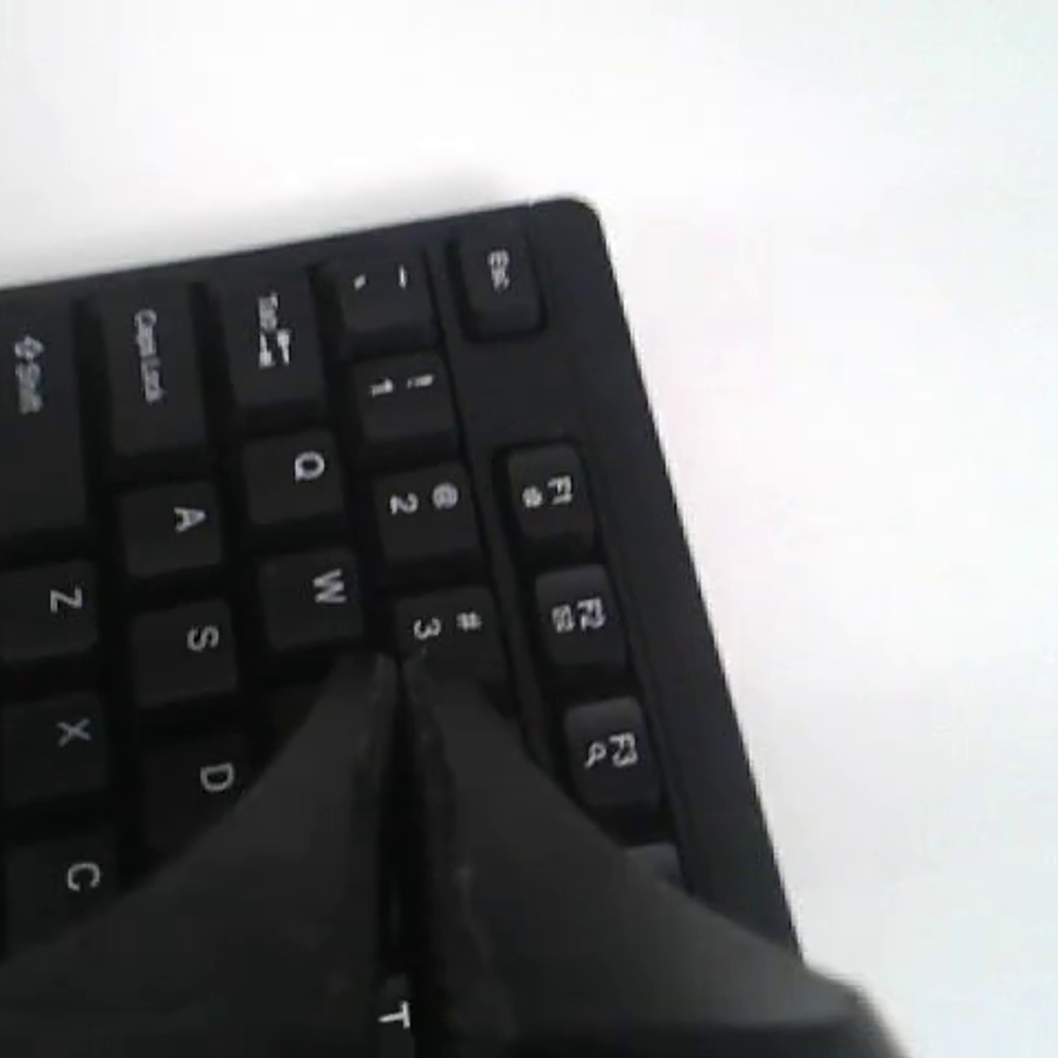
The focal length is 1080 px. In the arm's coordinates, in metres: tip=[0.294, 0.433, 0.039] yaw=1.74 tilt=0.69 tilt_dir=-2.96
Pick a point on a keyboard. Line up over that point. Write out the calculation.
Keyboard: pixel (80, 527)
Going straight down, the gripper lands at: (386, 813)
Offset right in the image ≈ -0.047 m
Offset up in the image ≈ 0.039 m
Image right, in the arm's axes = (cos(yaw), sin(yaw)) = (cos(1.74), sin(1.74)) = (-0.168, 0.986)
Image up, in the arm's axes = (-sin(yaw), cos(yaw)) = (-0.986, -0.168)
Move = offset right * image right + offset up * image up = -0.047 * (-0.168, 0.986) + 0.039 * (-0.986, -0.168) = (-0.031, -0.053) m
Goal = tip + move = (0.294, 0.433) + (-0.031, -0.053) = (0.263, 0.380) m
Distance to move = sqrt((-0.031)^2 + (-0.053)^2) = 0.061 m
Lined up before moving (within 0.02 m)? 0.061 >= 0.02, so no
